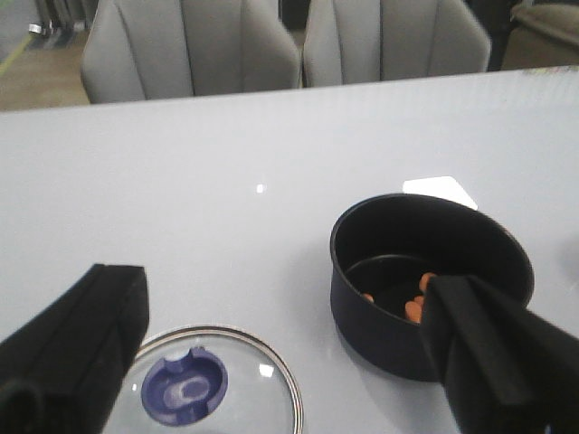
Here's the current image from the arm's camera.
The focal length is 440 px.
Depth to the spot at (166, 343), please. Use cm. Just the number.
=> 41.2
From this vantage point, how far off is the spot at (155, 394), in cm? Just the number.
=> 31.8
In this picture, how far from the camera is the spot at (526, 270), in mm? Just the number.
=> 374
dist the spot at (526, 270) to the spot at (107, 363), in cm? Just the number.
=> 37.5
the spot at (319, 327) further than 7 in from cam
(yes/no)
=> Yes
